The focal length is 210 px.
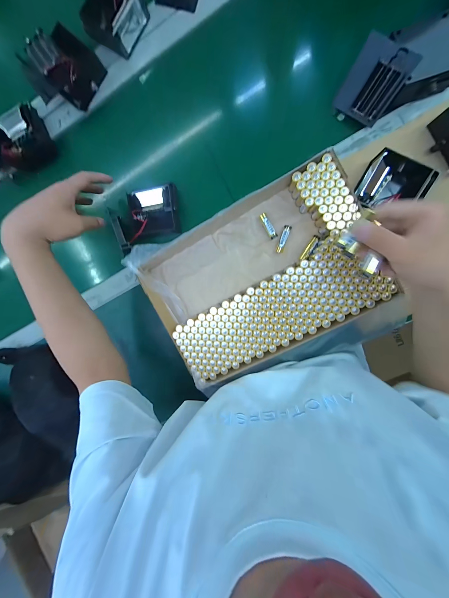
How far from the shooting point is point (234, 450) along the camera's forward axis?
21.8 cm

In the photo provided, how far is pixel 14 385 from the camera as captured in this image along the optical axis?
43.1cm

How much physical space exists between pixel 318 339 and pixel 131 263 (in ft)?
1.152

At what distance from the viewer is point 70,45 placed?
0.368 metres

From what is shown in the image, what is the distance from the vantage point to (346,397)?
0.246 m

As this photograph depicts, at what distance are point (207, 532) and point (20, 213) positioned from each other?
0.417 meters

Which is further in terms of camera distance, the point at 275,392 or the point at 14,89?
the point at 14,89

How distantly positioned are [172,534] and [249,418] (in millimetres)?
126

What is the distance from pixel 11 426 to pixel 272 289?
654mm

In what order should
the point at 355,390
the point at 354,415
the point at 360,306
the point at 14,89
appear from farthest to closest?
the point at 14,89, the point at 360,306, the point at 355,390, the point at 354,415

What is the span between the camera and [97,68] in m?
0.391

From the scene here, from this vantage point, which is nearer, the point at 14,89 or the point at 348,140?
the point at 348,140

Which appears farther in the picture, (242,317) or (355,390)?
(242,317)

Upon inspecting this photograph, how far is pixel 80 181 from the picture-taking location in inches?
12.64

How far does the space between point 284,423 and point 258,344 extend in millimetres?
140

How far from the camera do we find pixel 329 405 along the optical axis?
24.2cm

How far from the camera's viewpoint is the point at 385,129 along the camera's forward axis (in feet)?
1.139

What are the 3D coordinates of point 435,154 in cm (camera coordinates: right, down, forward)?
(34.1, -23.3, 33.4)

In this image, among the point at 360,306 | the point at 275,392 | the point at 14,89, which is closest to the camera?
the point at 275,392

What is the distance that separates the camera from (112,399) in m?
0.299

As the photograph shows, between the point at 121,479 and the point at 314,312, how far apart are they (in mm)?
336

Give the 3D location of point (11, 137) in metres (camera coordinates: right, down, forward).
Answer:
(-0.431, -0.328, 0.418)

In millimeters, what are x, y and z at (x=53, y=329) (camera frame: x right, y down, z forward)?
(-264, 47, 318)
